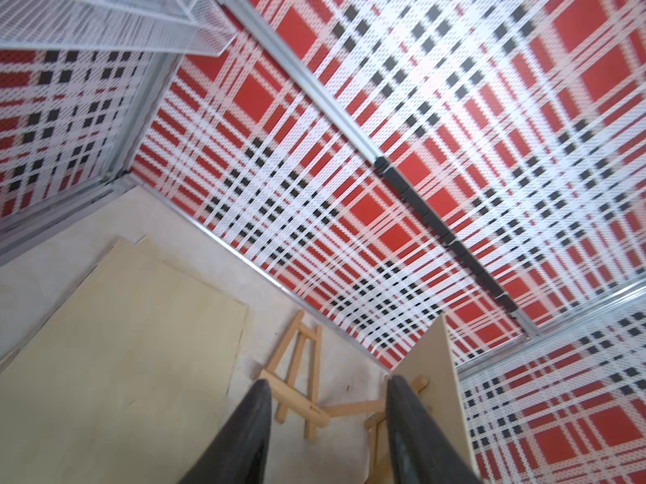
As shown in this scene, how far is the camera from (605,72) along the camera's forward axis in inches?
20.00

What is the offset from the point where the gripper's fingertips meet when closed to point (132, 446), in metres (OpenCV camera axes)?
(-0.271, 0.221, 0.296)

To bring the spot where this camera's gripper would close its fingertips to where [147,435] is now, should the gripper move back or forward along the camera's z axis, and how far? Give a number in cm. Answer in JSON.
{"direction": "forward", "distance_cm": 31.5}

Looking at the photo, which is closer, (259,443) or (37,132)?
(259,443)

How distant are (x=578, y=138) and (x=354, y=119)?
480mm

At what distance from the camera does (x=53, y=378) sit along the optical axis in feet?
1.244

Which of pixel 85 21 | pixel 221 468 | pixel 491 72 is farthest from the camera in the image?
pixel 491 72

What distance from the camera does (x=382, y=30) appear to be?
0.501m

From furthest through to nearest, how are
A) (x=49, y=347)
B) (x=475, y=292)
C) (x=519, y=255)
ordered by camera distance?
1. (x=475, y=292)
2. (x=519, y=255)
3. (x=49, y=347)

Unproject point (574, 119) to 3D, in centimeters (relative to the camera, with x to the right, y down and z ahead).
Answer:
(52.4, -23.9, 55.2)

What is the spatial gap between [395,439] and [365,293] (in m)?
0.806

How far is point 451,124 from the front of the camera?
57.6 cm

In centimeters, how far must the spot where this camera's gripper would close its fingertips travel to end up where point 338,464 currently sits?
66.4

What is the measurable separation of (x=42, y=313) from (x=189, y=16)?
1.474ft

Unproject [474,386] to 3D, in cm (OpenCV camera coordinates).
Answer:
(52.8, 47.0, 93.8)

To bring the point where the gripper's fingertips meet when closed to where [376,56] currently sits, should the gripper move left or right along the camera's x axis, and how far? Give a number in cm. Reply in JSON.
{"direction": "right", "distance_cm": 10.4}

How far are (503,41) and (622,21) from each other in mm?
201

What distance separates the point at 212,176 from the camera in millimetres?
700

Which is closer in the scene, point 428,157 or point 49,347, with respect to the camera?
point 49,347

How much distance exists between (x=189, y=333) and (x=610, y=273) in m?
1.076

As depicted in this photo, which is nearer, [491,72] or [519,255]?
[491,72]

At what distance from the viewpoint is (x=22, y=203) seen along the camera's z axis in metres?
0.504

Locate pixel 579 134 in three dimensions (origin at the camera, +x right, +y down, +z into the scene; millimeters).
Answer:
(547, -215, 565)

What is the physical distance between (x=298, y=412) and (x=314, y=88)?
0.639 m

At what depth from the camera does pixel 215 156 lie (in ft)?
2.194

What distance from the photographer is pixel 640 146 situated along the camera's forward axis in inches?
22.31

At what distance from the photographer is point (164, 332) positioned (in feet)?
1.677
